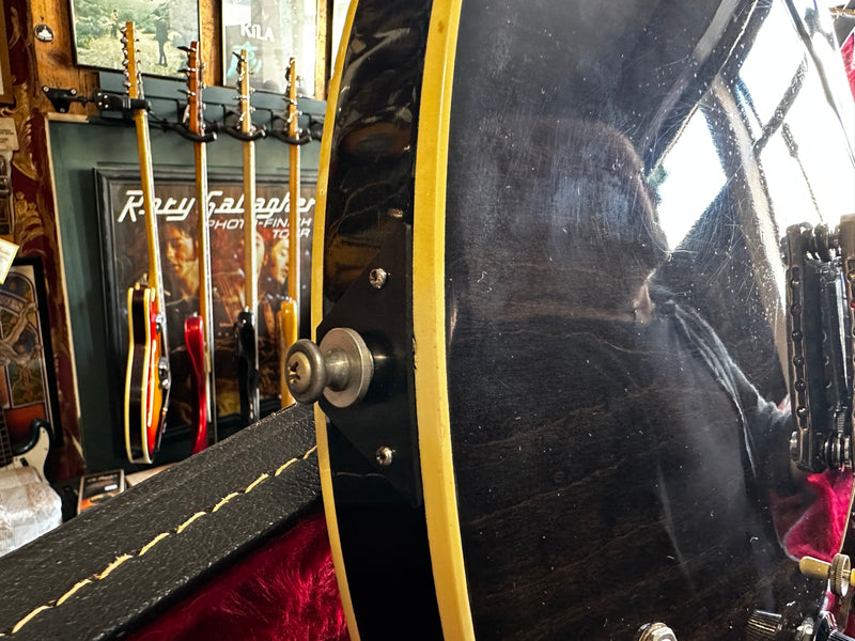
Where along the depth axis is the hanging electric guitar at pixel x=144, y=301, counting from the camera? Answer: The depth of the hanging electric guitar at pixel x=144, y=301 is 2.01 m.
